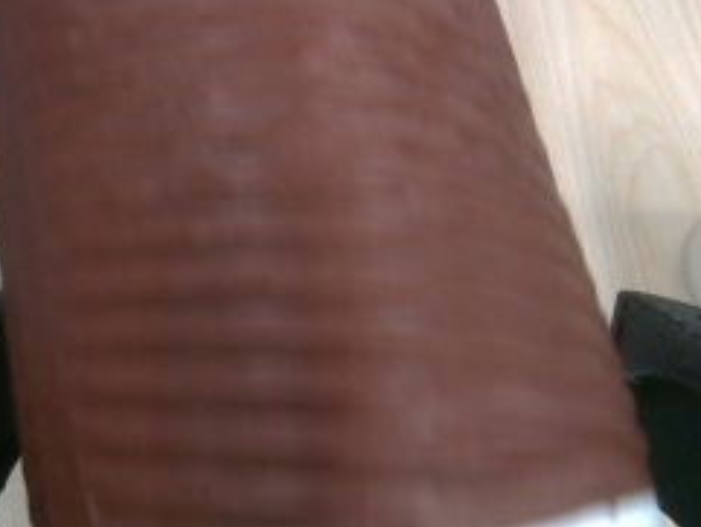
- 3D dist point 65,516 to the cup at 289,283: 1.5 in.
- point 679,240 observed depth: 9.4 in.
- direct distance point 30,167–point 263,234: 1.3 in.
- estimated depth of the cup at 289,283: 1.9 in.
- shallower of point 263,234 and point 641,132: Point 263,234.
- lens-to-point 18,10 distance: 2.6 in.
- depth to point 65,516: 2.4 in.
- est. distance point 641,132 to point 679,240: 1.7 in.
